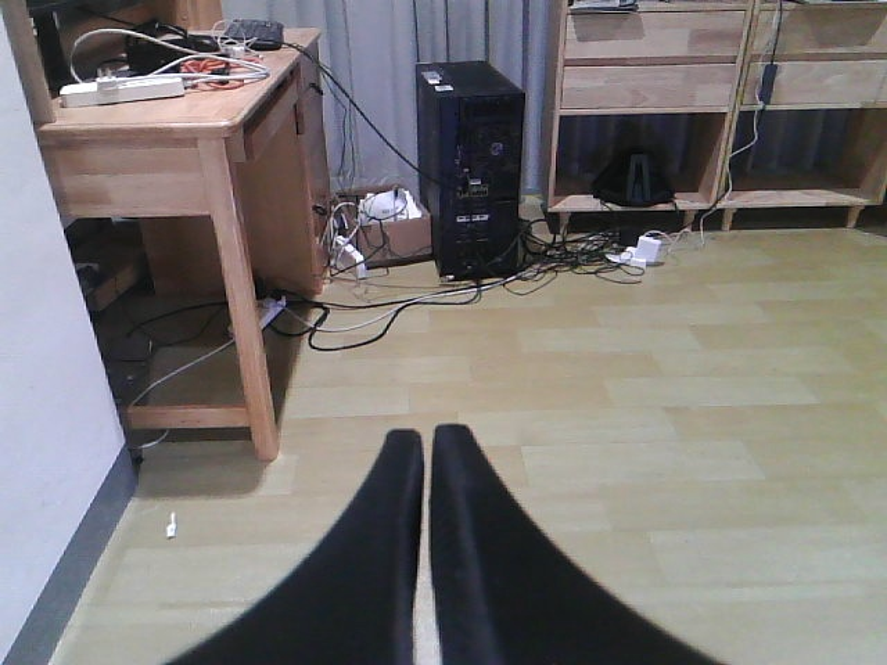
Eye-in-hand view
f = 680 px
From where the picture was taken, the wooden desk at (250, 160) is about 51 inches away.
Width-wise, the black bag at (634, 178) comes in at 9 inches.
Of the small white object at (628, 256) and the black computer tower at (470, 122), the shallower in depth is the black computer tower.
